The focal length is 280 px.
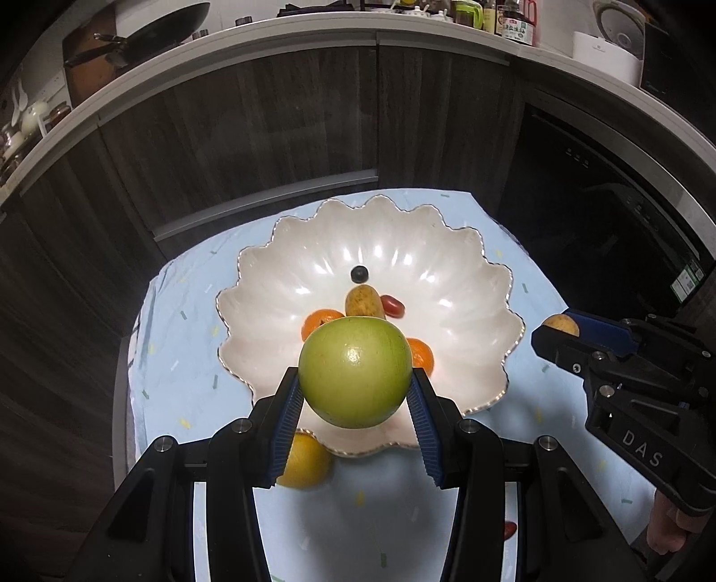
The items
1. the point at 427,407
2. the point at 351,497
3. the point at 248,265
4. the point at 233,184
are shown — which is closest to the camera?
the point at 427,407

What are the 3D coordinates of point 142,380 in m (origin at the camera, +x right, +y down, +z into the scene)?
(-0.251, 0.088, 0.244)

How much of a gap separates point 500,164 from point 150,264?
1.026 metres

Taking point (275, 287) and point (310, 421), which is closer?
point (310, 421)

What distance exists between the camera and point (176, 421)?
22.4cm

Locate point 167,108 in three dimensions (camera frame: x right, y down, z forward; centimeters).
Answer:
(-35.9, -37.6, 32.8)

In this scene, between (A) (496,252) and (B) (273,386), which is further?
(A) (496,252)

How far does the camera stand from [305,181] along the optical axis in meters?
0.580

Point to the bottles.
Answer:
(514,23)

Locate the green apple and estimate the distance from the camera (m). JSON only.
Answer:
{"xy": [355, 372], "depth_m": 0.092}

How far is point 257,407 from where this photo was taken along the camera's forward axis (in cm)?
8.9

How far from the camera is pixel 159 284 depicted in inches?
13.07

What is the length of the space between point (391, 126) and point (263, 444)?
2.102 feet

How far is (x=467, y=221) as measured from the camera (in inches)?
15.15

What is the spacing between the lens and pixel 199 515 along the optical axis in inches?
6.70

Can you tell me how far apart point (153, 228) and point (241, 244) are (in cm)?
36.2

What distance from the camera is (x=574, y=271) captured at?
0.546 metres

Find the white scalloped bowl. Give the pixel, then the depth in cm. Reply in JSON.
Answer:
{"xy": [470, 287], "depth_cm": 28.0}

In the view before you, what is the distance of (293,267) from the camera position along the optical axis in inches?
12.23

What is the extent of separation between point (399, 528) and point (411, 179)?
0.713 m

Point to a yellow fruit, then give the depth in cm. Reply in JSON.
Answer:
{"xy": [306, 463], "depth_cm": 17.4}
